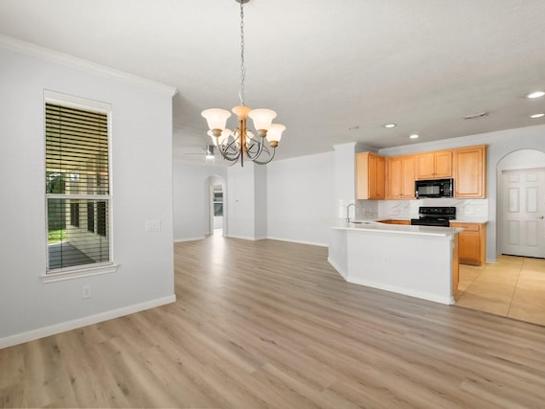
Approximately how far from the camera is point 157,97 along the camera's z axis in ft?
10.9

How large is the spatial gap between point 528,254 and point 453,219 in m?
2.05

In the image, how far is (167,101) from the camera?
133 inches

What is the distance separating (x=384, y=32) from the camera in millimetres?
2206

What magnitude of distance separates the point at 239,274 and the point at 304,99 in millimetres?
3029

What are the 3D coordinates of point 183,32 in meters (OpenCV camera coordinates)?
(-0.72, -1.41, 2.26)

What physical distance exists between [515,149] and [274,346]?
574 cm

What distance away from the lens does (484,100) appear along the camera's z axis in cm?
357

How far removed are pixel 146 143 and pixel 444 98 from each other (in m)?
3.83

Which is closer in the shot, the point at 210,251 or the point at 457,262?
the point at 457,262

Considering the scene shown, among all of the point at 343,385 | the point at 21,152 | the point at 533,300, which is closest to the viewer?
the point at 343,385

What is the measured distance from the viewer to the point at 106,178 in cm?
301

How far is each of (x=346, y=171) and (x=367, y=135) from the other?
3.54 feet

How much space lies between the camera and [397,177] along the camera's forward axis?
6.23 metres

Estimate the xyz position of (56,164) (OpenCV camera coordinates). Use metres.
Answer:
(-2.10, -0.39, 2.75)

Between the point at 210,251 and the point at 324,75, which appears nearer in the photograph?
the point at 324,75

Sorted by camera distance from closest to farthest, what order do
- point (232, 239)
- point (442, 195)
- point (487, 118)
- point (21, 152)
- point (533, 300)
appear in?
point (21, 152)
point (533, 300)
point (487, 118)
point (442, 195)
point (232, 239)

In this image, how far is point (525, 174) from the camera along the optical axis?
5.94 meters

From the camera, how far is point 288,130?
206 inches

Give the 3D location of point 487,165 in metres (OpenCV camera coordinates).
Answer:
(4.27, -0.78, 5.28)

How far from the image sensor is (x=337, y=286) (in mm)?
4013

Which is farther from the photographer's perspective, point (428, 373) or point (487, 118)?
point (487, 118)

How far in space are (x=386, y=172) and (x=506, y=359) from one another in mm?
4814
